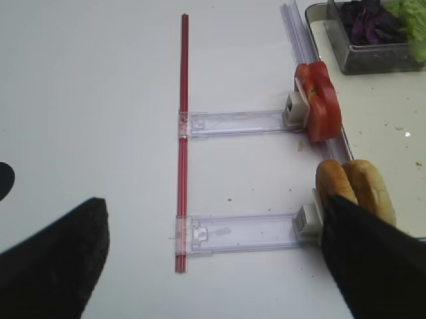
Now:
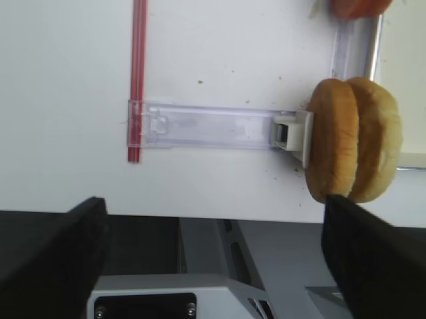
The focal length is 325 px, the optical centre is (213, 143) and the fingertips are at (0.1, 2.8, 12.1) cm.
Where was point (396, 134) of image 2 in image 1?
[376, 174]
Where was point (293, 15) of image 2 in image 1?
[287, 150]
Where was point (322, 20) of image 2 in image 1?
[308, 151]
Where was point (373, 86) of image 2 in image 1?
[351, 161]
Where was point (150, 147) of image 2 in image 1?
[194, 254]
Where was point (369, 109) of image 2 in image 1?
[353, 172]
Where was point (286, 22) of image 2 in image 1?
[283, 155]
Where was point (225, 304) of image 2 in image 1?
out of view
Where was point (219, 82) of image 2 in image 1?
[244, 197]
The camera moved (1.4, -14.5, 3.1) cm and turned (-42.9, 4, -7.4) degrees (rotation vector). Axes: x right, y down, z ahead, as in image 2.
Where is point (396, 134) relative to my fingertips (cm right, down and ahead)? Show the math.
In image 1: (376, 174)
Lens distortion: small
Without the rotation = (376, 174) rotated by (42.9, -4, 7.4) degrees = (391, -74)
Shift in y = -74 - 134 = -208 px
Pixels from centre = -74 - 143 = -217 px
Depth = (focal length * move down - pixels from centre * move ahead) / shift = (325 * (-14.5) - (-217) * 3.1) / (-208) = (-4712.5 - (-672.7)) / (-208) = -4039.8 / (-208) = 19.4 cm
Right of the camera = (x - centre x) * depth / focal length = (396 - 213) * 19.4 / 325 = 10.9 cm
Down from the camera = (y - centre y) * depth / focal length = (134 - 143) * 19.4 / 325 = -0.5 cm
Offset = (right, down, depth) - fingertips = (10.9, -0.5, 19.4) - (0.1, 2.8, 12.1) = (10.8, -3.3, 7.3) cm
Between the fingers? no
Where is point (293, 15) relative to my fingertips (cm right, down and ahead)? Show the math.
In image 1: (287, 150)
Lens distortion: small
Without the rotation = (287, 150) rotated by (42.9, -4, 7.4) degrees = (300, -130)
Shift in y = -130 - 15 = -145 px
Pixels from centre = -130 - 143 = -273 px
Depth = (focal length * move down - pixels from centre * move ahead) / shift = (325 * (-14.5) - (-273) * 3.1) / (-145) = (-4712.5 - (-846.3)) / (-145) = -3866.2 / (-145) = 26.7 cm
Right of the camera = (x - centre x) * depth / focal length = (293 - 213) * 26.7 / 325 = 6.6 cm
Down from the camera = (y - centre y) * depth / focal length = (15 - 143) * 26.7 / 325 = -10.5 cm
Offset = (right, down, depth) - fingertips = (6.6, -10.5, 26.7) - (0.1, 2.8, 12.1) = (6.5, -13.3, 14.6) cm
Between the fingers? no
